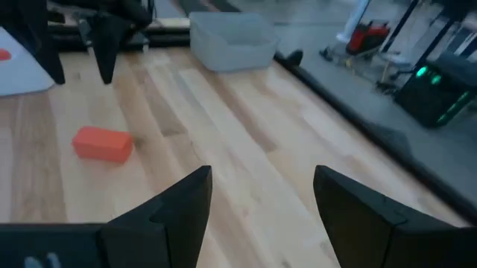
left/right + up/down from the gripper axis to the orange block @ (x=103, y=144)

left 183 millimeters and down 60 millimeters

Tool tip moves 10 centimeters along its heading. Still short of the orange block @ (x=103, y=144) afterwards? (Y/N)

Y

